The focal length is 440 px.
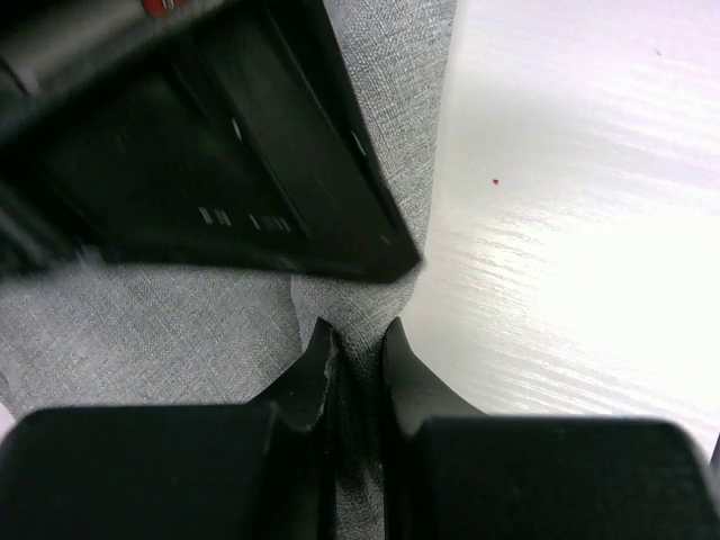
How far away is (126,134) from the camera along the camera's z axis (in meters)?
0.081

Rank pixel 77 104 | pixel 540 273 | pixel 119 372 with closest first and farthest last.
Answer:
pixel 77 104, pixel 540 273, pixel 119 372

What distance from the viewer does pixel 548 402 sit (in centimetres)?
14.7

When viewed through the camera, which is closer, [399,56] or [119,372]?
[399,56]

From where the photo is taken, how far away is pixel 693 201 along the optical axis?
0.478 ft

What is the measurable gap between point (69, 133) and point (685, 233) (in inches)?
6.81

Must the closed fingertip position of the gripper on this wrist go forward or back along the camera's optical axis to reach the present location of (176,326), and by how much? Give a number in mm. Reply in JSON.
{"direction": "forward", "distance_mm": 25}

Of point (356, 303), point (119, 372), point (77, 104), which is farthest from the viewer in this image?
point (119, 372)

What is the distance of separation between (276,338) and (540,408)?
0.096 metres

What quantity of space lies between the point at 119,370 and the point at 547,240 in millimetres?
172

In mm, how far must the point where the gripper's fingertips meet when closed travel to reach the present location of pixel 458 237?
47

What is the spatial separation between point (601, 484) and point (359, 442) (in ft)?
0.338

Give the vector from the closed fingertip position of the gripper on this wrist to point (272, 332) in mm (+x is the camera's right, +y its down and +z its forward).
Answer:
(-34, 4, 17)

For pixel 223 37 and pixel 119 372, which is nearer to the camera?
pixel 223 37

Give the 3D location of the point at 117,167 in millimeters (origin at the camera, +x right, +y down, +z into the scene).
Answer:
(-47, -20, 82)

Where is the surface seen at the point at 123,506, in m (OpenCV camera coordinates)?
(-0.017, 0.016, 0.030)

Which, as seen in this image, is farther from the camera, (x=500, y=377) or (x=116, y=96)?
(x=500, y=377)

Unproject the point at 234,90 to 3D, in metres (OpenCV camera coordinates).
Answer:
(-0.025, -0.035, 0.084)

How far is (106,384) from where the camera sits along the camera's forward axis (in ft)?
0.579

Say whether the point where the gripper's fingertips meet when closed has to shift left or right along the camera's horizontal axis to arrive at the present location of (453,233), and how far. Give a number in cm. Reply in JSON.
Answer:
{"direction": "right", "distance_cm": 3.3}

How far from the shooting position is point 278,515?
0.050 metres

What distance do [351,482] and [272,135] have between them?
0.095m

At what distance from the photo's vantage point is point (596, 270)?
0.149 meters

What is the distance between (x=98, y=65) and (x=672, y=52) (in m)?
0.176

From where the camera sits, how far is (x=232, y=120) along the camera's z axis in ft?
0.283

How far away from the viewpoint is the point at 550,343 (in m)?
0.149

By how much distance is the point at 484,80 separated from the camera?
16.4cm
